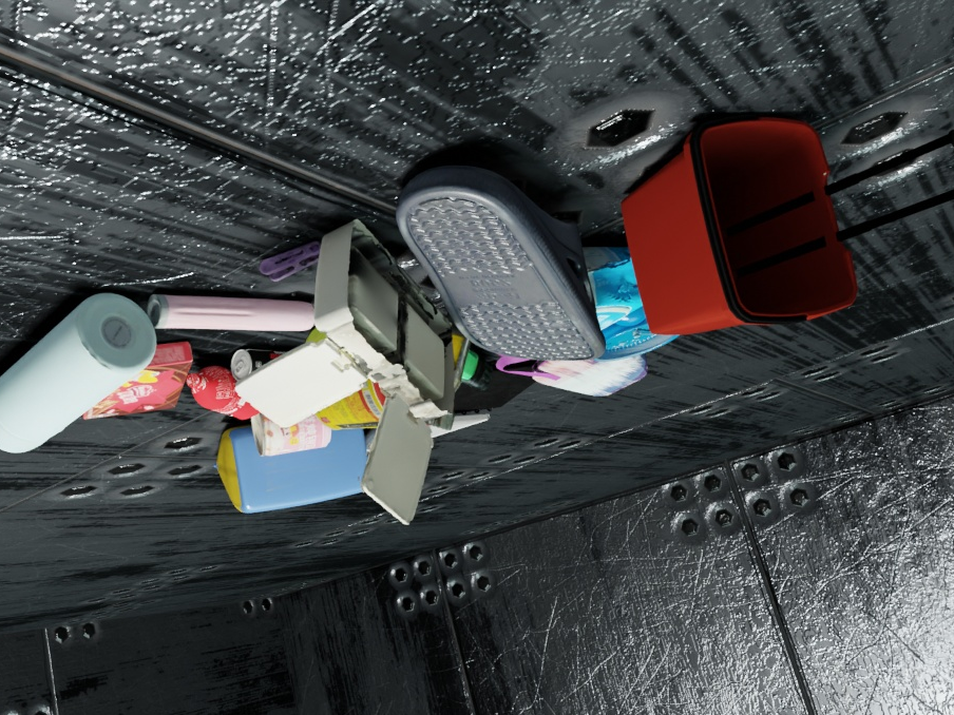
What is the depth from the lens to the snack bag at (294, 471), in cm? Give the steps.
Edges: (216, 467), (365, 467)
Actual size across the view ≈ 18.2 cm
Size in pixels = 365 - 216 = 149 px
Focal length ≈ 970 px
Distance from the camera = focal length * actual size / size in pixels = 970 * 18.2 / 149 = 118.5 cm
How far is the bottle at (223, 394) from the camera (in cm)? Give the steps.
Edges: (204, 367), (240, 420)
Actual size across the view ≈ 6.1 cm
Size in pixels = sqrt((240 - 204)^2 + (420 - 367)^2) = 64 px
Distance from the camera = focal length * actual size / size in pixels = 970 * 6.1 / 64 = 92.5 cm
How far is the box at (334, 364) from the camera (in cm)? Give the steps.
Edges: (237, 382), (413, 519)
Actual size across the view ≈ 16.2 cm
Size in pixels = sqrt((413 - 237)^2 + (519 - 382)^2) = 223 px
Distance from the camera = focal length * actual size / size in pixels = 970 * 16.2 / 223 = 70.5 cm
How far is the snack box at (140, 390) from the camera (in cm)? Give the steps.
Edges: (104, 417), (184, 341)
Actual size across the view ≈ 10.1 cm
Size in pixels = sqrt((184 - 104)^2 + (417 - 341)^2) = 110 px
Distance from the camera = focal length * actual size / size in pixels = 970 * 10.1 / 110 = 89.1 cm
